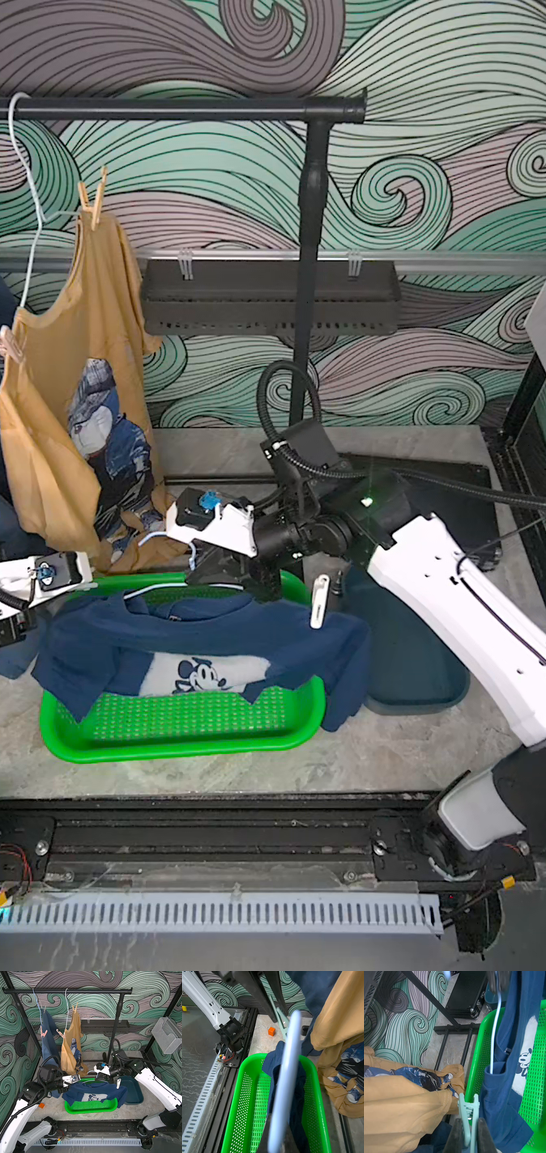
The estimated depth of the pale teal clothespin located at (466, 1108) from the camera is 10.7cm.
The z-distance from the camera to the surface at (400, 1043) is 60.8cm.
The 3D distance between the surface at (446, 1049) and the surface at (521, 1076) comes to 40.4cm.
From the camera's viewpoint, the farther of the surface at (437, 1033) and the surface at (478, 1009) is the surface at (437, 1033).
